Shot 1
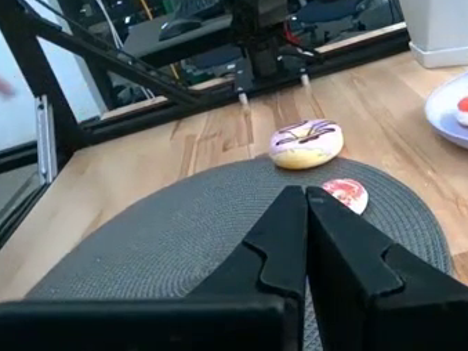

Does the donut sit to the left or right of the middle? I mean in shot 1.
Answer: right
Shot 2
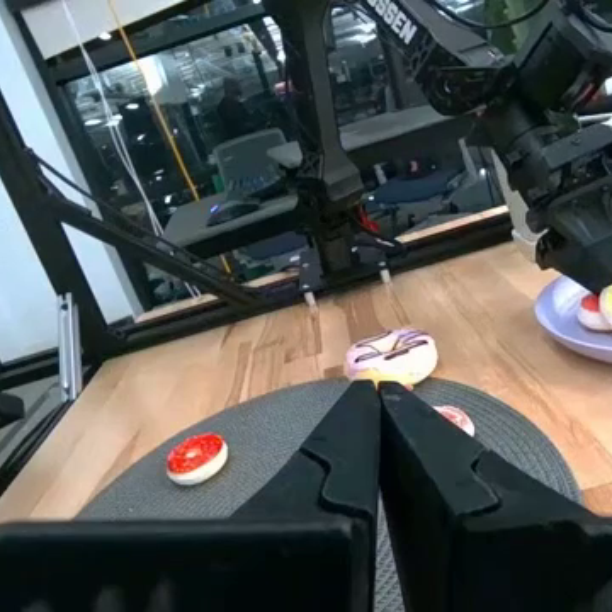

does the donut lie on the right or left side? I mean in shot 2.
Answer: left
